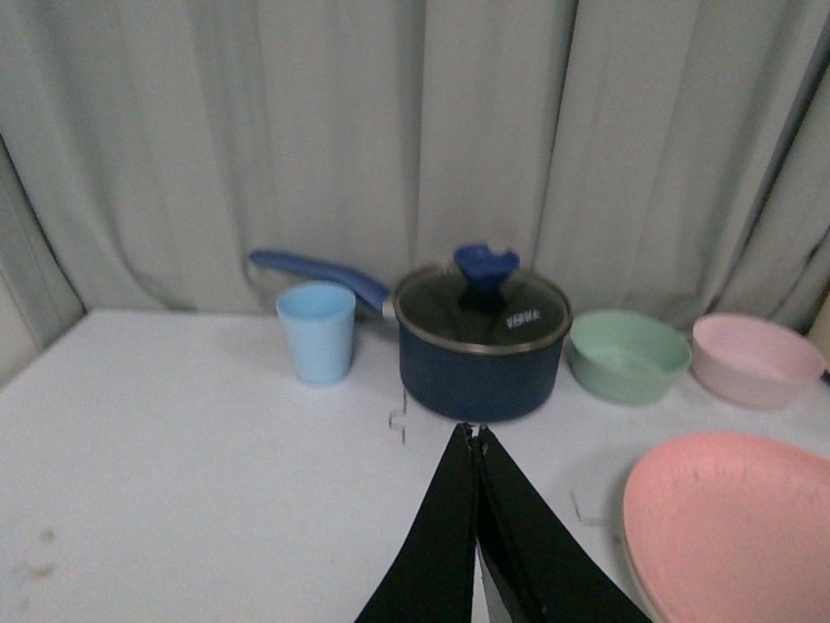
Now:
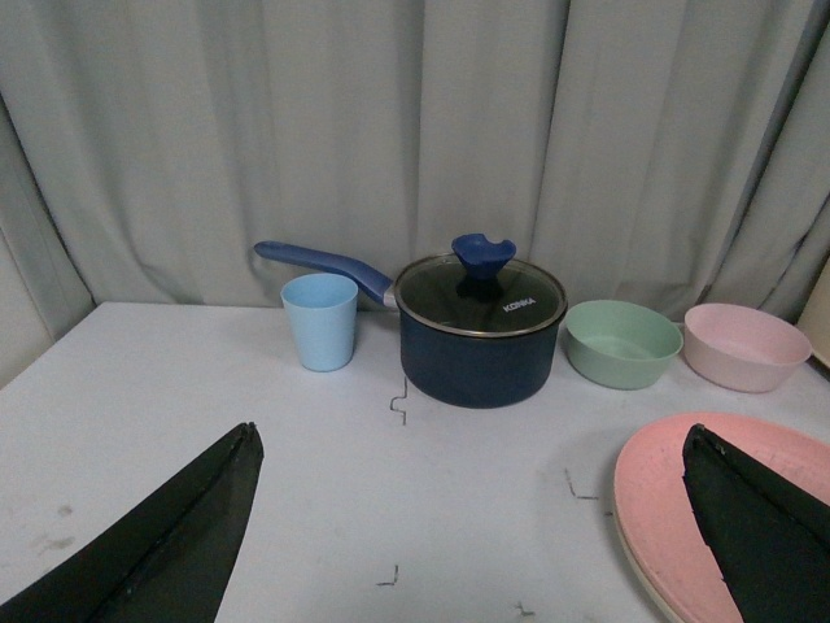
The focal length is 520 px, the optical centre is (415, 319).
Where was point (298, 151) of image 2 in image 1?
[295, 157]
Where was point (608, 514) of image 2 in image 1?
[617, 542]
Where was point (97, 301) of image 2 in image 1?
[87, 308]
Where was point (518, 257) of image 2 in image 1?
[521, 268]
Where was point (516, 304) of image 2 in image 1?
[520, 316]
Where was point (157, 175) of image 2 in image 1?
[148, 181]
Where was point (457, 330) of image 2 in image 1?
[458, 344]
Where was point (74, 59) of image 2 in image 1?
[61, 60]
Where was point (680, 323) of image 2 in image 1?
[688, 335]
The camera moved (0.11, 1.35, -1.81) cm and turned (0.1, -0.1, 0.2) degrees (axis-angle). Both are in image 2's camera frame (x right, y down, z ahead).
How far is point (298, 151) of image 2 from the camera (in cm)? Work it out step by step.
Match in image 1: (295, 157)
Lens distortion: small
Corrected for the turn = (295, 157) rotated by (-0.1, 0.1, -0.2) degrees = (295, 158)
Disparity in y = 158 − 151 = 7 px, too small to triangulate
Depth ≈ 51.7 cm
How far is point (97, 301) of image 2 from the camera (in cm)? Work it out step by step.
Match in image 1: (87, 308)
Lens distortion: small
Corrected for the turn = (87, 308) rotated by (-0.1, 0.1, -0.2) degrees = (88, 310)
Disparity in x = 88 − 97 = -9 px, too small to triangulate
Depth ≈ 66.3 cm
